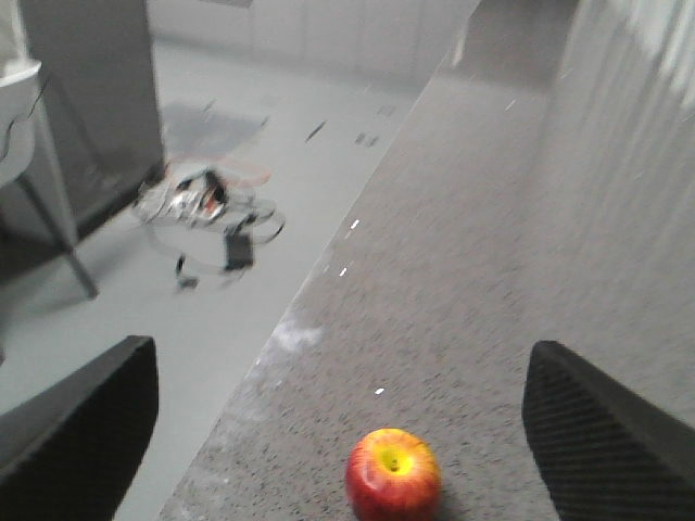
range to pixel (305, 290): 64.8 cm
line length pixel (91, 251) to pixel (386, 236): 159.2 cm
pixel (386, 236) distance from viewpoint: 76.5 cm
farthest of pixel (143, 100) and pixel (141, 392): pixel (143, 100)
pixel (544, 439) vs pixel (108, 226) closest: pixel (544, 439)
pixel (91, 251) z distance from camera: 200.2 cm
